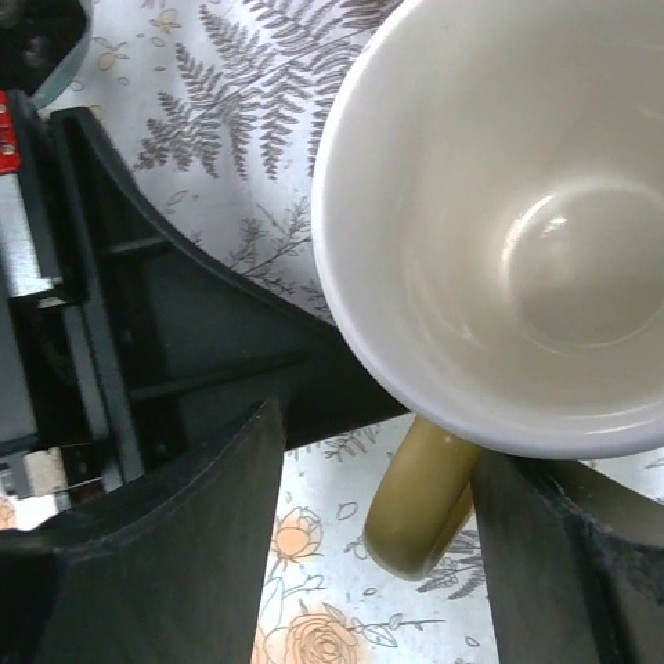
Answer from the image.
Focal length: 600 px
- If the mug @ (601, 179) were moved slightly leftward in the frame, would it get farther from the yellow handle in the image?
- No.
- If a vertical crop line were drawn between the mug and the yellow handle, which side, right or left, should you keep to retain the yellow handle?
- Left.
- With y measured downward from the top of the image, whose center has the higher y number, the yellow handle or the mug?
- The yellow handle.
